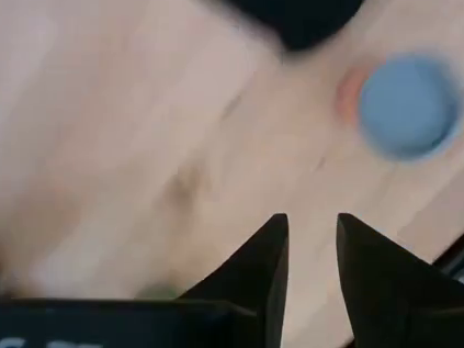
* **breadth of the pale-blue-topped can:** 6.1 cm.
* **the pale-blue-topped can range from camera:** 21.2 cm.
